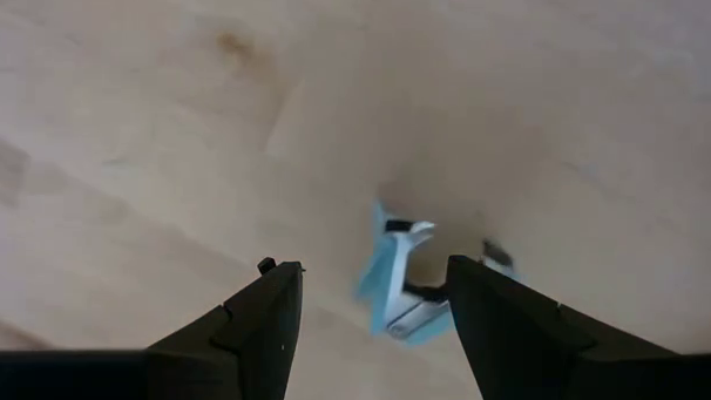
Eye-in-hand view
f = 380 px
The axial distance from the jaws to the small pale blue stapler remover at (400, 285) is 2 centimeters.
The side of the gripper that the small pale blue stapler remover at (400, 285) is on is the right.
